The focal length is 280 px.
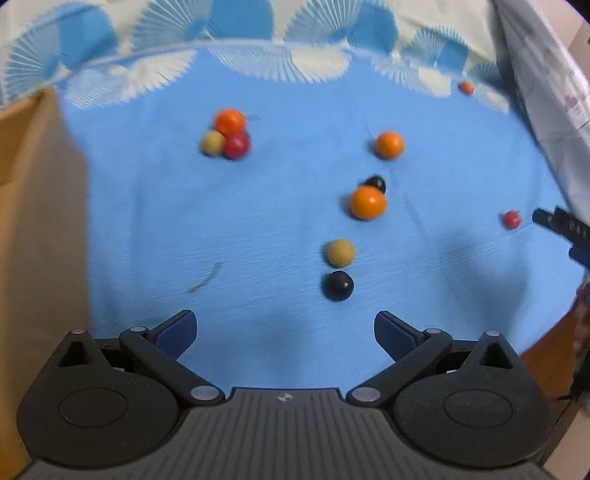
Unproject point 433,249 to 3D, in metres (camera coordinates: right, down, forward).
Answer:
(0.154, 0.002, 0.262)

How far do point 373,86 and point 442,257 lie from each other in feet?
1.057

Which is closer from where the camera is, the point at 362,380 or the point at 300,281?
the point at 362,380

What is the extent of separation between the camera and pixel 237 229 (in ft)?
0.806

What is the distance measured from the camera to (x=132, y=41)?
1.089ft

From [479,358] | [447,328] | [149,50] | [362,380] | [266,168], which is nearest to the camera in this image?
[479,358]

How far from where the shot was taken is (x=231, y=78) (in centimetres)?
35.6

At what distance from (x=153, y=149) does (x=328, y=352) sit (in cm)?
28.4

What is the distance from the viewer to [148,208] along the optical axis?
246 millimetres

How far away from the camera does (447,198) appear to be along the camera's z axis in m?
0.301

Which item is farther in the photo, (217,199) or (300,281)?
(217,199)

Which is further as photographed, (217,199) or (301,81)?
(301,81)

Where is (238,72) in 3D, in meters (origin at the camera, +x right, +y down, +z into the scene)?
(-0.078, -0.277, 0.366)

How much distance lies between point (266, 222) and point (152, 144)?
176 millimetres

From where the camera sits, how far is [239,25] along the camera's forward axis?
38.8cm

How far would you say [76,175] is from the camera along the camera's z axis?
22.3 cm

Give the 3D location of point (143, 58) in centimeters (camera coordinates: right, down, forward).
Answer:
(-26.4, -34.6, 36.4)

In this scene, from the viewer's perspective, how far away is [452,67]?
54.6cm

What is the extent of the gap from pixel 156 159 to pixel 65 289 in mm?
172

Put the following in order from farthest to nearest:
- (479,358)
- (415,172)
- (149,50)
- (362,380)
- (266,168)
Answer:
(149,50)
(415,172)
(266,168)
(362,380)
(479,358)

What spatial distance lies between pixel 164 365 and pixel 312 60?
20.08 inches

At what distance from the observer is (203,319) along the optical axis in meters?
0.206

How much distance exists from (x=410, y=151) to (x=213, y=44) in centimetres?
40.1
